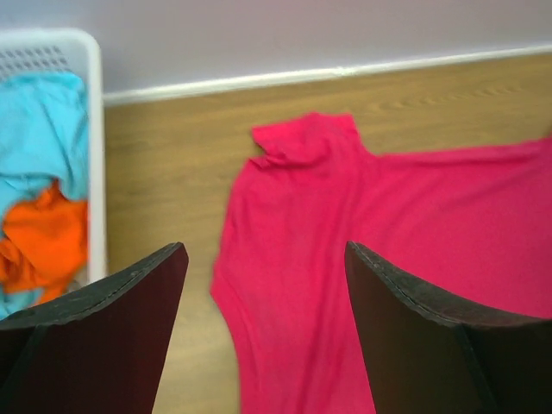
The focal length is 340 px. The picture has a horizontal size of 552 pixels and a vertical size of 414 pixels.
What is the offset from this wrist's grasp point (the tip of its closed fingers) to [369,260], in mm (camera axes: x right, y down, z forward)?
(37, 1, -32)

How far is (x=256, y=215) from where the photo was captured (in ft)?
1.41

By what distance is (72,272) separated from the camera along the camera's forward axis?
1.146 feet

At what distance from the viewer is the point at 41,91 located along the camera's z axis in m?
0.38

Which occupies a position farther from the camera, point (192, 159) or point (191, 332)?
point (192, 159)

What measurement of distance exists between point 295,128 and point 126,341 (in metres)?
0.42

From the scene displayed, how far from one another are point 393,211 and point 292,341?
21.1 centimetres

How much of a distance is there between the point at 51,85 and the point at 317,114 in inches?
13.13

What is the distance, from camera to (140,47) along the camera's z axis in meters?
0.43

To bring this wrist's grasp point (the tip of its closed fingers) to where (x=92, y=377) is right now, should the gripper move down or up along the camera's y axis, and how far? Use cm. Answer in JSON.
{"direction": "down", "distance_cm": 2.1}

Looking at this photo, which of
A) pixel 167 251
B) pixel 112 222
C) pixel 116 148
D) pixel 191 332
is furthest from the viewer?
pixel 116 148

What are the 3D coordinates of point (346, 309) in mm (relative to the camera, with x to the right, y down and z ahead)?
(79, 114, 395)

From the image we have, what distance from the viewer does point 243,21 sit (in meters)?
0.43

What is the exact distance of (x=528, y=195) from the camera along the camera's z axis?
18.41 inches

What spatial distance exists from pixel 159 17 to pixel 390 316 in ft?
1.45

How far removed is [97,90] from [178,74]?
0.483 feet

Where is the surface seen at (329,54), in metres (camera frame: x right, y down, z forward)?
(0.078, -0.237, 0.507)

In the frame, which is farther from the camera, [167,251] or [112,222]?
[112,222]

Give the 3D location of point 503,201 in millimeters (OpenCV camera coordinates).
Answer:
(311, -15, 462)

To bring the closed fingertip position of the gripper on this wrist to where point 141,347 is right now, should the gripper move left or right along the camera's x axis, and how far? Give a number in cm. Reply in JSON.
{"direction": "left", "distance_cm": 3.6}

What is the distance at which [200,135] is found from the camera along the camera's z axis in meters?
0.47

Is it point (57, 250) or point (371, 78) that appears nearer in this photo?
point (57, 250)

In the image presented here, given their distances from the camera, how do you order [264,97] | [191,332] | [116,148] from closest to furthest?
1. [191,332]
2. [116,148]
3. [264,97]

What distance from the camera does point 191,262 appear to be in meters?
0.41

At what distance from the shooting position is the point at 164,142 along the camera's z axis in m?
0.47

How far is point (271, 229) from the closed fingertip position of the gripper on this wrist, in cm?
27.6

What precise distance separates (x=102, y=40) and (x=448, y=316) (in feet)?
1.61
